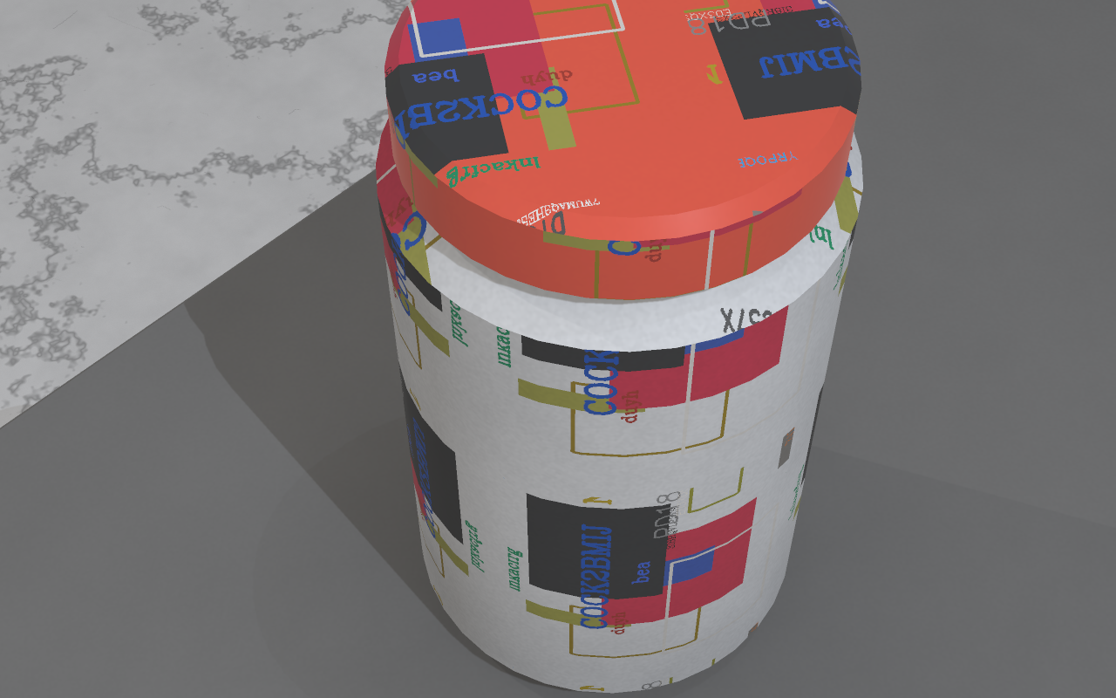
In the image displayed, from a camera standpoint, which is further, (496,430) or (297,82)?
(297,82)

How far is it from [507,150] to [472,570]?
0.293 ft

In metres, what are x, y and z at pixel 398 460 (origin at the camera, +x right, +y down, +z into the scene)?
(-0.031, 0.022, 0.326)

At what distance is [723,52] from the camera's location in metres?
0.22

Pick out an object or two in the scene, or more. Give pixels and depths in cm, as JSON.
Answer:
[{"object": "jar", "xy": [615, 313], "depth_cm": 21.3}]

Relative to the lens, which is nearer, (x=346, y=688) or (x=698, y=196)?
(x=698, y=196)

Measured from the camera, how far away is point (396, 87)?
216 mm

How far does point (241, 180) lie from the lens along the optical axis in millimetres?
1458

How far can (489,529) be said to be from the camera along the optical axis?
25.8cm

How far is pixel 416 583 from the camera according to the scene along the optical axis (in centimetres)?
30.9

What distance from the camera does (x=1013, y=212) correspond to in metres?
0.37

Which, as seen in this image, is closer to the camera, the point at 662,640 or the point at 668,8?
the point at 668,8

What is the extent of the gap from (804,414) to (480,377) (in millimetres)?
53

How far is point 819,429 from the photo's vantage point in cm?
33.0

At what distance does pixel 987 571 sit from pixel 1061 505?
0.071ft

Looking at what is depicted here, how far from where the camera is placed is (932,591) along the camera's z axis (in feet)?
1.01

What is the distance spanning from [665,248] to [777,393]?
40 mm

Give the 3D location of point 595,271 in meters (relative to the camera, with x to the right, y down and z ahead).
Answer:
(0.005, -0.009, 0.206)
